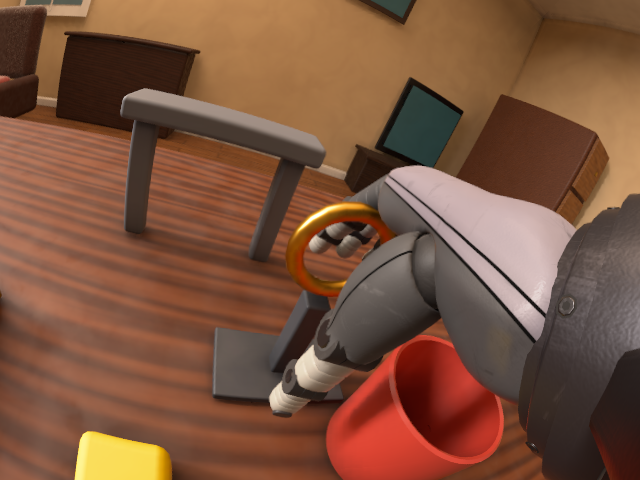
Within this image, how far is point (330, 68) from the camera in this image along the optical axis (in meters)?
2.684

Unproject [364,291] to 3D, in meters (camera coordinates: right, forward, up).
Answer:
(0.013, 0.083, -0.015)

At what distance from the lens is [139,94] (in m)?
0.185

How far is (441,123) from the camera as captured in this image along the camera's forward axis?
10.167ft

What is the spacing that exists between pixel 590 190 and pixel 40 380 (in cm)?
327.0

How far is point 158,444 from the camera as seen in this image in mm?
126

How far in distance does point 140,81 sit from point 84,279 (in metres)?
2.718

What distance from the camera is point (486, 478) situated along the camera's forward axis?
0.562 ft

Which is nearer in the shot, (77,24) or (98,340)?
(98,340)

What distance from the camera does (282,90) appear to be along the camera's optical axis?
2.740 metres

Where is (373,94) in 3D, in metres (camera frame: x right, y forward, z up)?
(0.594, 2.928, 1.617)

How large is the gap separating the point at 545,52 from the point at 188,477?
184.88 inches

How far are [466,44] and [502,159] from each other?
154.4 centimetres

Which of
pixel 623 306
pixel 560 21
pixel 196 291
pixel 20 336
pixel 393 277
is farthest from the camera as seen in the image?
pixel 560 21

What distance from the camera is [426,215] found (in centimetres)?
8.1

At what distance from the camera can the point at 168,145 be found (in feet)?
7.626

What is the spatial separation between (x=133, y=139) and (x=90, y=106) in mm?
2939

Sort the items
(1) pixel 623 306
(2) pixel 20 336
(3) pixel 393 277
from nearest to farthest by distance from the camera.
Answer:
1. (1) pixel 623 306
2. (3) pixel 393 277
3. (2) pixel 20 336

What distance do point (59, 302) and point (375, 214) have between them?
240 mm

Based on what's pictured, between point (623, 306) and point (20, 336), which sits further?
point (20, 336)

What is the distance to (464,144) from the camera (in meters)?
3.488

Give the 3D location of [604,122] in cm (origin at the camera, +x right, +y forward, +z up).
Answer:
(297.5, 182.2, 122.9)
